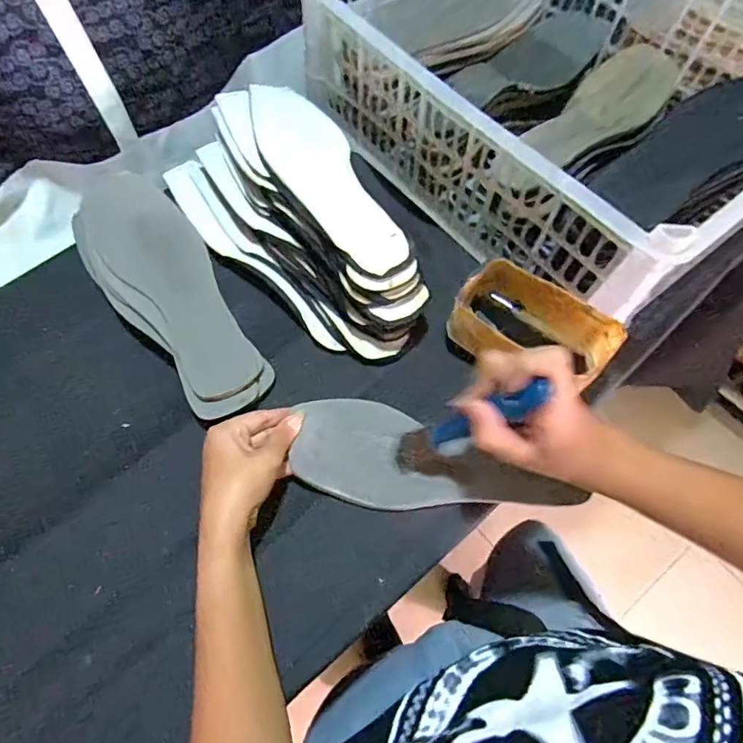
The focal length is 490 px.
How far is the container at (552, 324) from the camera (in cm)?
42.3
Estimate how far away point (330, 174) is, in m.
0.464
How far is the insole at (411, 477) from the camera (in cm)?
40.3
